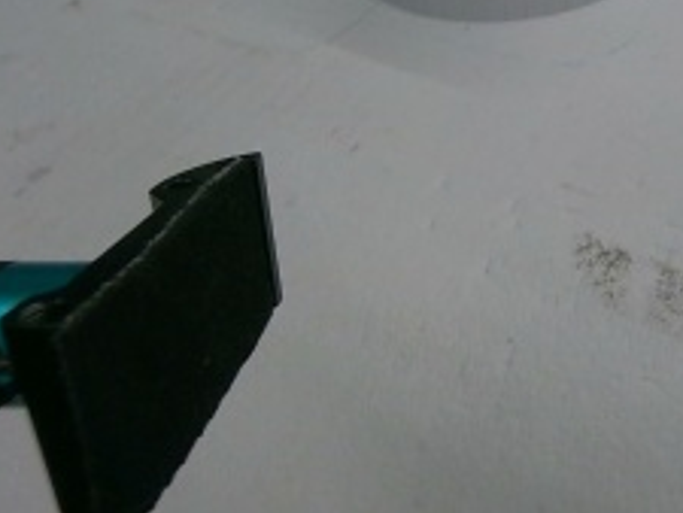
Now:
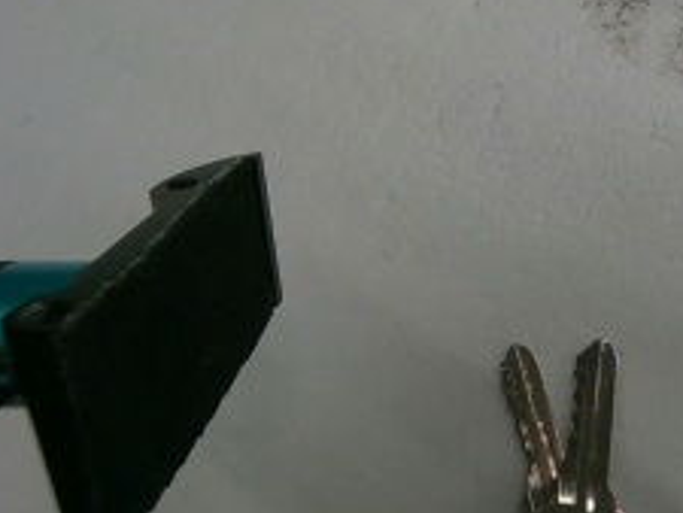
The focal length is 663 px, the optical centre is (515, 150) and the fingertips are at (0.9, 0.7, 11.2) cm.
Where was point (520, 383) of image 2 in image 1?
out of view
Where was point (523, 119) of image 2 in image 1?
[533, 369]
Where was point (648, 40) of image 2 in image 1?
[632, 294]
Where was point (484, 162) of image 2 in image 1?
[501, 410]
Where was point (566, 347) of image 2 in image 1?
out of view
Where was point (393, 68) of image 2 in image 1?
[419, 329]
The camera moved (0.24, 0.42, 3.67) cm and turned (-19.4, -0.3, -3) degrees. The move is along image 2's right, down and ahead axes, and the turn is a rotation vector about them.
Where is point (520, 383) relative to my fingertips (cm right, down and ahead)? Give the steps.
Match in image 1: out of view, so can't triangulate
Depth ~ 13.1 cm
Right of the camera = (x - centre x) * depth / focal length = (520 - 515) * 13.1 / 663 = 0.1 cm
Down from the camera = (y - centre y) * depth / focal length = (383 - 150) * 13.1 / 663 = 4.6 cm
Offset = (right, down, depth) - fingertips = (0.1, 4.6, 13.1) - (0.9, 0.7, 11.2) = (-0.8, 3.9, 1.9) cm
Would the fingertips close on that exact spot? no
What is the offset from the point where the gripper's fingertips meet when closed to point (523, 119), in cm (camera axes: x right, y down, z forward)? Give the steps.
Match in image 1: (533, 369)
Lens distortion: small
Corrected for the turn = (533, 369) rotated by (19.4, 0.3, 3) degrees = (530, 138)
Disparity in y = 138 - 119 = 19 px
Pixels from centre = 138 - 150 = -12 px
Depth = (focal length * move down - pixels from centre * move ahead) / disparity = (663 * 0.42 - (-12) * 3.67) / 19 = (278.46 - (-44.04)) / 19 = 322.5 / 19 = 17.0 cm
Right of the camera = (x - centre x) * depth / focal length = (523 - 515) * 17.0 / 663 = 0.2 cm
Down from the camera = (y - centre y) * depth / focal length = (119 - 150) * 17.0 / 663 = -0.8 cm
Offset = (right, down, depth) - fingertips = (0.2, -0.8, 17.0) - (0.9, 0.7, 11.2) = (-0.7, -1.5, 5.8) cm
Would the fingertips close on that exact spot? no
